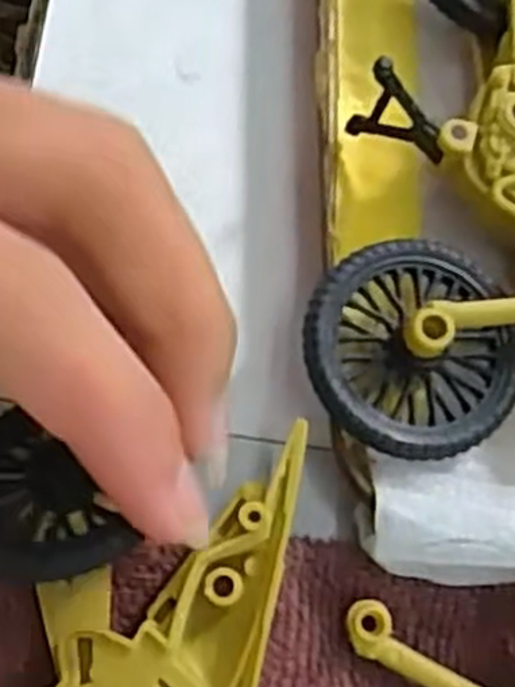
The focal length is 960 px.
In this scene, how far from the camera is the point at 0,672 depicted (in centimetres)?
15.7

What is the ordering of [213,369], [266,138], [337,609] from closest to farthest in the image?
[213,369] < [337,609] < [266,138]

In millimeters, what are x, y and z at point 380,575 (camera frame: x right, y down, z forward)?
(21, 40, 167)

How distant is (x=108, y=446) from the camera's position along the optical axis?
0.417ft

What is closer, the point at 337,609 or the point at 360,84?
the point at 337,609

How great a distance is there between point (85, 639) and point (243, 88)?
0.111 metres

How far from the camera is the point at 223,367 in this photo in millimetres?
143

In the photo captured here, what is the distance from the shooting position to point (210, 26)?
20.2 centimetres

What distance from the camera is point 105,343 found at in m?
0.124

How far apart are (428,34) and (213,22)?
43 millimetres

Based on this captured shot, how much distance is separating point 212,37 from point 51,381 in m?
0.106

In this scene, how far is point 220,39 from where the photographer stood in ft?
0.660

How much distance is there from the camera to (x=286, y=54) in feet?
0.648

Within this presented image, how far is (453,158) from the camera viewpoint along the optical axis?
0.177m

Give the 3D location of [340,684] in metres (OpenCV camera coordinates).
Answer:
(0.014, 0.057, 0.160)

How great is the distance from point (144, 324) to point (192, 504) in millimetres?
26

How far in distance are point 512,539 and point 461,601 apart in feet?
0.052

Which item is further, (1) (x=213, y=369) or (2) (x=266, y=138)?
(2) (x=266, y=138)

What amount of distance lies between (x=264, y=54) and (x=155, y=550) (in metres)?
0.102

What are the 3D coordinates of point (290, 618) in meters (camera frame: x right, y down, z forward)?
(0.005, 0.047, 0.163)

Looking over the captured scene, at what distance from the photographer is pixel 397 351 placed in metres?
0.167

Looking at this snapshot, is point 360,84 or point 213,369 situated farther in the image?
point 360,84

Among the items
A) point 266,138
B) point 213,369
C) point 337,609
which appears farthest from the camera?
point 266,138
